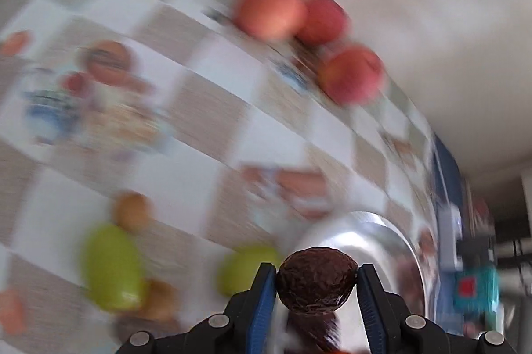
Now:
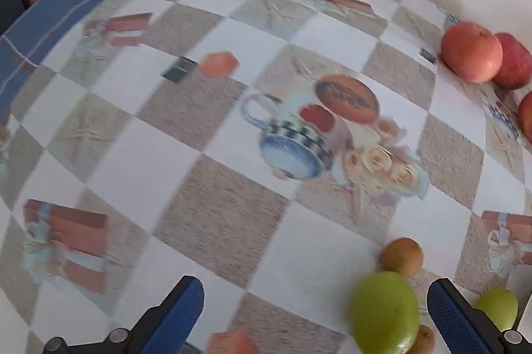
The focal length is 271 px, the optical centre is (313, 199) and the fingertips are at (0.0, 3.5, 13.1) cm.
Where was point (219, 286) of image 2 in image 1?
out of view
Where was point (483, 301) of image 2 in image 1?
[236, 257]
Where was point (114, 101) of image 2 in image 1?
out of view
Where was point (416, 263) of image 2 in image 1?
[138, 216]
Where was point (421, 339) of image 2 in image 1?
[154, 294]
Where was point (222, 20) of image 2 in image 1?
out of view
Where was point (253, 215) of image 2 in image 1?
[14, 180]
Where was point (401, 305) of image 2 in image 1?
[113, 257]
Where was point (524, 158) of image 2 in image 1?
[316, 114]
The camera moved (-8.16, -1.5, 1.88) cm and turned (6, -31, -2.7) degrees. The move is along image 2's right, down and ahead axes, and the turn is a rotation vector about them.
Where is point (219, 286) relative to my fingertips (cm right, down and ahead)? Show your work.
In image 1: out of view, so can't triangulate
Estimated depth ≈ 14.2 cm
Right of the camera ≈ -5.3 cm
Down from the camera ≈ 5.0 cm
From the fingertips = (right, down, depth) - fingertips = (-5.3, 5.0, 14.2) - (0.0, 3.5, 13.1) = (-5.3, 1.5, 1.1) cm
Between the fingers? no
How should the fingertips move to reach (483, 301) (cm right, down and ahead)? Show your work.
In image 1: (236, 257)
Lens distortion: too large to triangulate
Estimated depth ≈ 15.4 cm
Right of the camera ≈ 12.1 cm
Down from the camera ≈ 7.3 cm
From the fingertips = (right, down, depth) - fingertips = (12.1, 7.3, 15.4) - (0.0, 3.5, 13.1) = (12.1, 3.8, 2.3) cm
Between the fingers? no
